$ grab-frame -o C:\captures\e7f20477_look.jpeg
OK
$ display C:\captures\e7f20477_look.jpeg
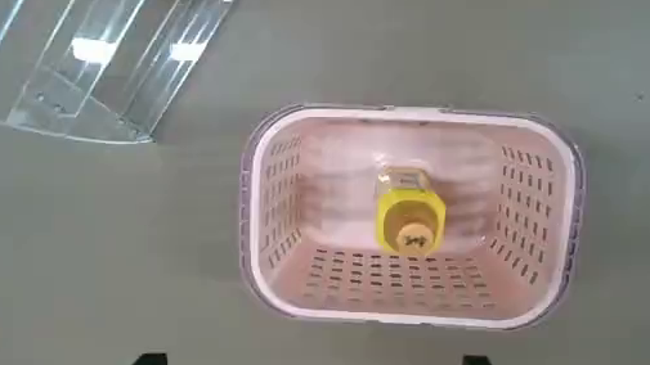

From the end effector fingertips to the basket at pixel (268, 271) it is 324 mm.
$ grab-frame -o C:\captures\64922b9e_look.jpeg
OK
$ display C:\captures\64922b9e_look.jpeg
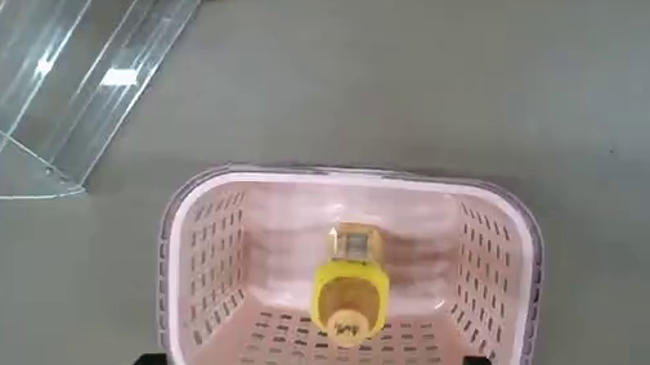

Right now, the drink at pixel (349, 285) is 222 mm from the gripper tips.
